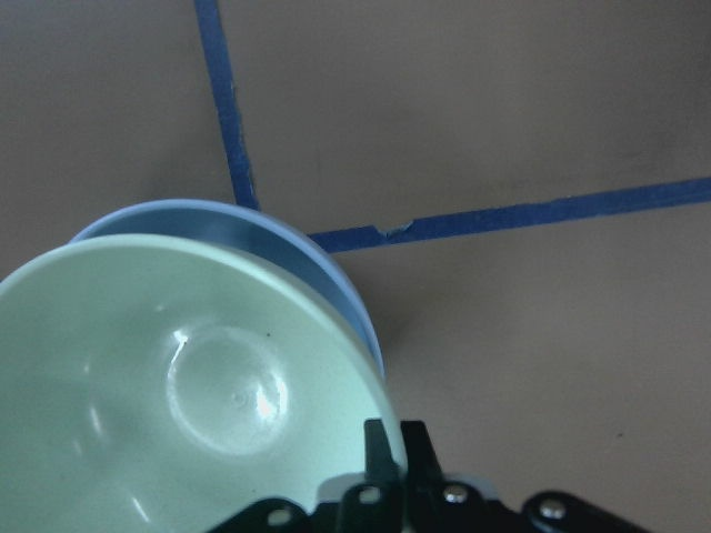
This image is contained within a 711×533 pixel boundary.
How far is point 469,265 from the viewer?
0.226m

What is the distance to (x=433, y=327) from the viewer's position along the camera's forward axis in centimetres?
23.5

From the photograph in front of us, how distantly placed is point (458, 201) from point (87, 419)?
0.529 ft

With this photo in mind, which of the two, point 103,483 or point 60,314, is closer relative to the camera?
point 60,314

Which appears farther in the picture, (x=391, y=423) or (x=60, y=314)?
(x=60, y=314)

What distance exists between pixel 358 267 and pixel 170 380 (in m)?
0.090

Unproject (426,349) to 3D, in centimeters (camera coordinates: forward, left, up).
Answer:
(23.8, -3.1, -3.8)

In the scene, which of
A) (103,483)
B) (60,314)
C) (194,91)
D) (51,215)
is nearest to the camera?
(60,314)

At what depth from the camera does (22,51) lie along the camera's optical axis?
22.5 centimetres

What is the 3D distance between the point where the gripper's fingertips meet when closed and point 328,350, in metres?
0.038

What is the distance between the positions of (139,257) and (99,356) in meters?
0.045

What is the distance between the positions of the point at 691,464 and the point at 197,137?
269 millimetres

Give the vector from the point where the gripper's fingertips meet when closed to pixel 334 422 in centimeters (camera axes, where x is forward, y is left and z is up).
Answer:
(1.8, 2.0, 0.4)

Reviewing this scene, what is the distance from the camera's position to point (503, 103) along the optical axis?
0.681ft

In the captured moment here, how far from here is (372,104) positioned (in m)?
0.214

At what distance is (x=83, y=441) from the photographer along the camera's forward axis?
170mm

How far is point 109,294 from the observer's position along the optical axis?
6.27 inches

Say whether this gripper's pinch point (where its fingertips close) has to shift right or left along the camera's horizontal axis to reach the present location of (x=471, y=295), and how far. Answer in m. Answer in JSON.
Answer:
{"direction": "right", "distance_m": 0.039}

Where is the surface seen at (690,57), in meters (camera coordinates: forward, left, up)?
(0.196, -0.127, 0.080)

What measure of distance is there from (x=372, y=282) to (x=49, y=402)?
0.427 ft

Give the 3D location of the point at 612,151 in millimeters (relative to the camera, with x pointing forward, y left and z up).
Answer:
(207, -102, 46)

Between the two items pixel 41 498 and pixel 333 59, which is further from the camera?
pixel 333 59

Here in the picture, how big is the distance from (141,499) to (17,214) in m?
0.151

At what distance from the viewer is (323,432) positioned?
18.4cm

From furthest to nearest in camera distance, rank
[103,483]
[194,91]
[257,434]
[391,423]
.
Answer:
[194,91]
[257,434]
[103,483]
[391,423]

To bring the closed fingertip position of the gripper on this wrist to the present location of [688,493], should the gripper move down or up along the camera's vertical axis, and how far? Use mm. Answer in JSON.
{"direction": "down", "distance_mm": 49}

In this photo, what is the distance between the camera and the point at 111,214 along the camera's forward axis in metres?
0.226
